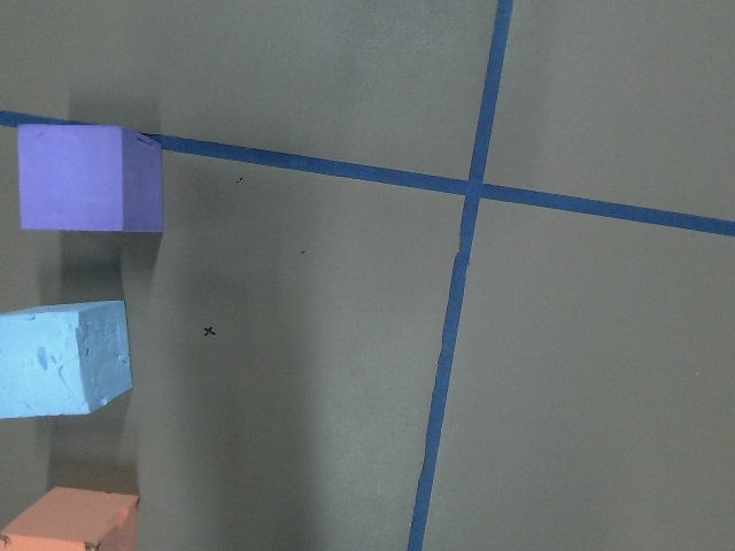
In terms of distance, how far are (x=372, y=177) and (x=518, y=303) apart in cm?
13.4

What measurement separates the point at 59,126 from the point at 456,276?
26.2cm

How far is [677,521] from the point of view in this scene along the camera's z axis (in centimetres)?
38.2

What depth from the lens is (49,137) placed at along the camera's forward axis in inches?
11.93

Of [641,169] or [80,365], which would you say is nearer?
[80,365]

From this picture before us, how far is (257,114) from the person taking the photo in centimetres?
36.1

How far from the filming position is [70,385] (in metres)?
0.30

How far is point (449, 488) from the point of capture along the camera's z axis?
379 millimetres

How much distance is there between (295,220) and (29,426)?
0.24 meters

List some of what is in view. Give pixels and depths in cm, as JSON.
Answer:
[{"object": "orange block", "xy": [70, 519], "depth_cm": 33.1}, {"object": "purple block", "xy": [86, 178], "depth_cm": 30.4}, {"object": "blue block", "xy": [63, 358], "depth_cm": 30.2}]

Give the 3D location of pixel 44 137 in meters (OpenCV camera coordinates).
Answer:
(-0.186, -0.078, 0.303)

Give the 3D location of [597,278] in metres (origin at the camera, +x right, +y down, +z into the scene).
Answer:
(0.160, 0.003, 0.371)

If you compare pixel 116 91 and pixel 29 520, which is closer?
pixel 29 520

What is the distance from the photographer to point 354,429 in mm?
376

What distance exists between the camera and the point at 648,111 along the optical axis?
1.193 ft

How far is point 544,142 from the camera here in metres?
0.36

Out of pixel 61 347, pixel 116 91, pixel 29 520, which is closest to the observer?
pixel 61 347

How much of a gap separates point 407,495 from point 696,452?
0.688ft
